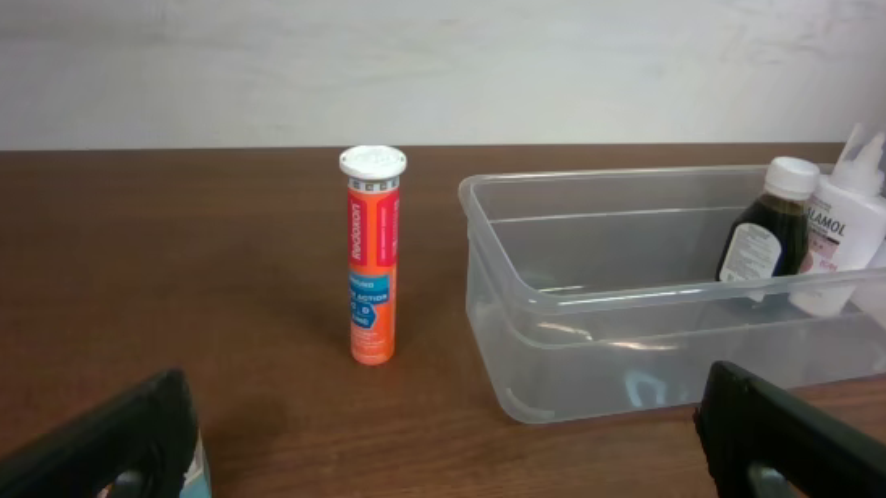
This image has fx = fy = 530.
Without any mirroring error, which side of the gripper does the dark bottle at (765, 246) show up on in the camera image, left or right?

right

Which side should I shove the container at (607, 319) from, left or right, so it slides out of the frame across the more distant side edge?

right

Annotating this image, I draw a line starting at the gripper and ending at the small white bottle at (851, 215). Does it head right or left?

right

